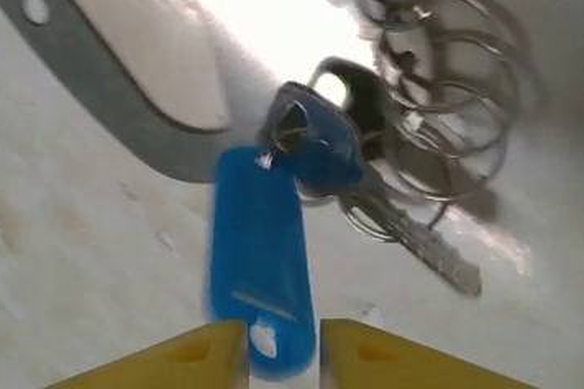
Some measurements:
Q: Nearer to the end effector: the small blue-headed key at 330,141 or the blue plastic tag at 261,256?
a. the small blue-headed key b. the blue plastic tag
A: b
